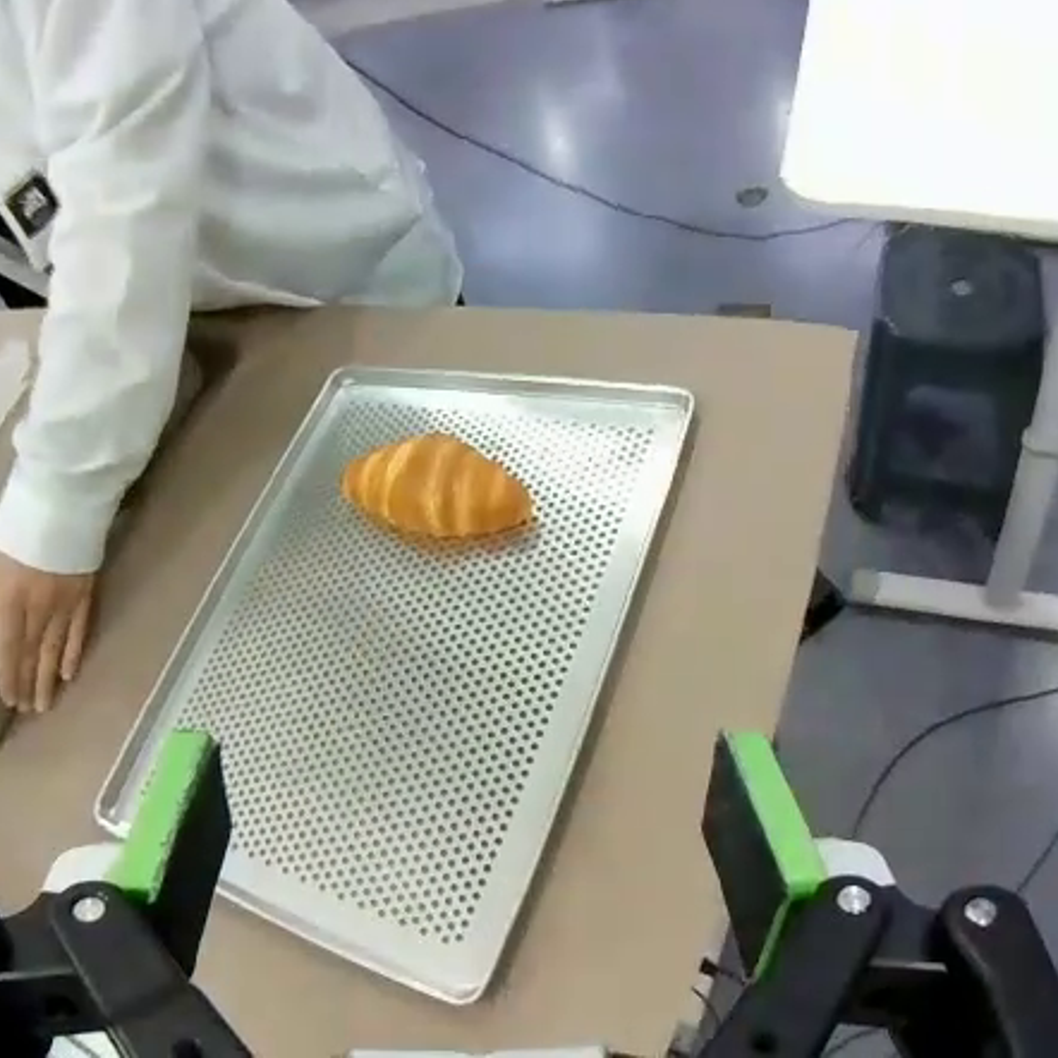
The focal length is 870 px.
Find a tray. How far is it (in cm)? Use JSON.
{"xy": [393, 688], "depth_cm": 53.1}
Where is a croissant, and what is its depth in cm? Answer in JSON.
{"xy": [424, 484], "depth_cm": 55.7}
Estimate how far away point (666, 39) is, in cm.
258.3
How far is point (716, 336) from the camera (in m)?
0.60
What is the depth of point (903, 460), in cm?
133.1
